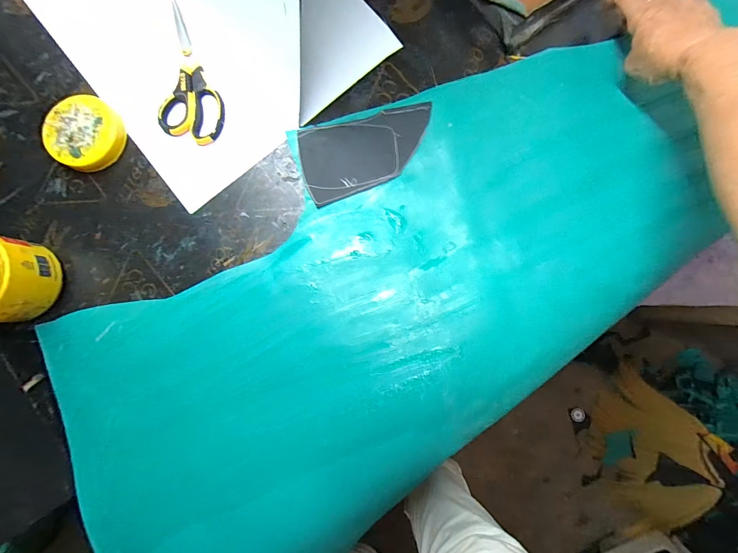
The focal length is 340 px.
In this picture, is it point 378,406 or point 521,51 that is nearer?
point 378,406

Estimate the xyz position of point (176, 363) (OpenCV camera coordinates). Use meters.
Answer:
(-0.241, 0.110, 0.424)

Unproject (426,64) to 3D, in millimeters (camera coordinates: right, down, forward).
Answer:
(74, -271, 430)

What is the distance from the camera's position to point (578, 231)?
395 millimetres

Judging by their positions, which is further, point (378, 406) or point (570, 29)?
point (570, 29)

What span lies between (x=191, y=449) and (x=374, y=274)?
31.5 cm

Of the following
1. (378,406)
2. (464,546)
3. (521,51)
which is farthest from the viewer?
(464,546)

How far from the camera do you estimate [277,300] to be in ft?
1.301

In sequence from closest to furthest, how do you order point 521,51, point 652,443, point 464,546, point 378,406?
point 378,406, point 521,51, point 464,546, point 652,443

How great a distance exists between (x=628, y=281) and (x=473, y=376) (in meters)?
0.210

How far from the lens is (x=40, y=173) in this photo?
40.6 cm

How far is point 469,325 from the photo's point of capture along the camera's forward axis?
0.387m

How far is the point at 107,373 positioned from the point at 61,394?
61 mm

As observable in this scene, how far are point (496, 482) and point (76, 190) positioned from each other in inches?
49.79

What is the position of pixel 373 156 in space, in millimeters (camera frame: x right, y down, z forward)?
(5, -148, 416)

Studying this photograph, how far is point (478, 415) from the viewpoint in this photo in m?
0.395

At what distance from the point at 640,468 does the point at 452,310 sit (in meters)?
1.088

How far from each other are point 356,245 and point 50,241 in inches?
14.58

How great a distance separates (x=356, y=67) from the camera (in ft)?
1.388

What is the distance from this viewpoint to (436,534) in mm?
538

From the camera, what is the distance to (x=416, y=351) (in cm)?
38.9

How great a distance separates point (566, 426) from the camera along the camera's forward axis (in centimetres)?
108.8

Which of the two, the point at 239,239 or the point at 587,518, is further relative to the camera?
the point at 587,518
